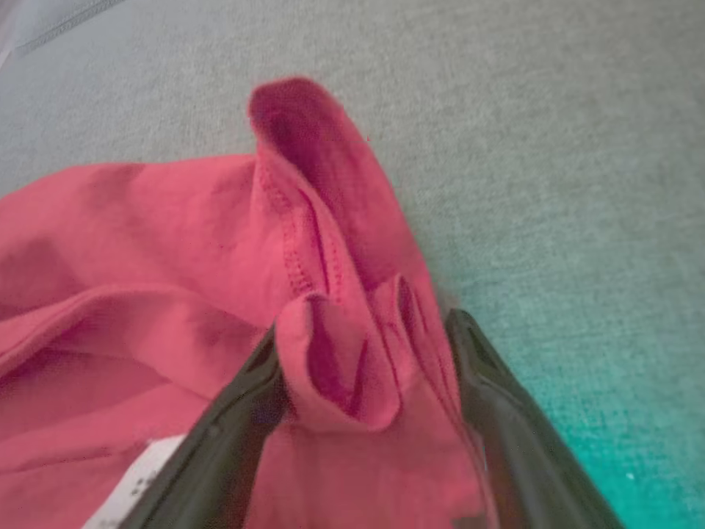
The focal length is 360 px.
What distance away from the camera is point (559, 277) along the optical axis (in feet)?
0.300

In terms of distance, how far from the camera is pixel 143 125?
0.166m

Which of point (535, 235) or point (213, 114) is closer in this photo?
point (535, 235)

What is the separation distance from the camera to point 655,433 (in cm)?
7.3

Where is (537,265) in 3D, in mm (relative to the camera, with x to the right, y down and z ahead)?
(49, 0, 94)

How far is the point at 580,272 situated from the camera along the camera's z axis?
9.0 cm

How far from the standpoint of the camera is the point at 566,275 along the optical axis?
9.1cm

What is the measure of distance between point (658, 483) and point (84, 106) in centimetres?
26.9

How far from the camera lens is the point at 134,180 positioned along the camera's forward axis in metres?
0.143

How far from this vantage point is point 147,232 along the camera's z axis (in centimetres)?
13.0

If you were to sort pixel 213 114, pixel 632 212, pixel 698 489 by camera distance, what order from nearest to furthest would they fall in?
1. pixel 698 489
2. pixel 632 212
3. pixel 213 114

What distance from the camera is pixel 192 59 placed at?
17.7 centimetres

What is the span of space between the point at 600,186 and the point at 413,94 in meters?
0.066

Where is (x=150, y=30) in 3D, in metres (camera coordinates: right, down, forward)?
(-0.109, -0.127, 0.206)

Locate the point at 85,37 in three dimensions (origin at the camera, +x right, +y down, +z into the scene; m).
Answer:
(-0.167, -0.143, 0.236)

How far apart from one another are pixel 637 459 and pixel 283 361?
84 millimetres

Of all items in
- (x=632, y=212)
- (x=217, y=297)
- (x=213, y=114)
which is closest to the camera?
(x=632, y=212)

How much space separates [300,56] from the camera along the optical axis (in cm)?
15.2

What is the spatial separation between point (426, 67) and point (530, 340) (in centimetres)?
9.9

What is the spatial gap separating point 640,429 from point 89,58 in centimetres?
30.3

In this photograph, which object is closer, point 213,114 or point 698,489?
point 698,489

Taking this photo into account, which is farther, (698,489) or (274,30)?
(274,30)

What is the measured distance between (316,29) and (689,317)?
6.47 inches
